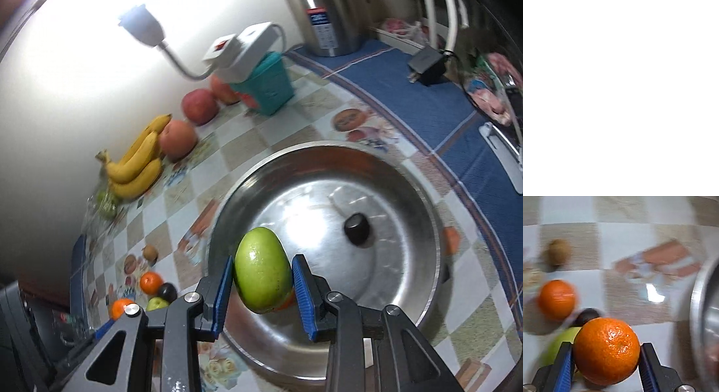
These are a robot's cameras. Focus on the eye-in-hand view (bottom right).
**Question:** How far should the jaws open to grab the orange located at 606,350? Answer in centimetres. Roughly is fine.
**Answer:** 4

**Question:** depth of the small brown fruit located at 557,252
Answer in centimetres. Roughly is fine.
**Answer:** 21

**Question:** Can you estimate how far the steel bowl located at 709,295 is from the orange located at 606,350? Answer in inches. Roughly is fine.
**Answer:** 6

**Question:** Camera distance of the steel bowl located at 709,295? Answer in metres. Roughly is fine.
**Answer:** 0.22

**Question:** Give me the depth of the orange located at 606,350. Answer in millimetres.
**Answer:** 104

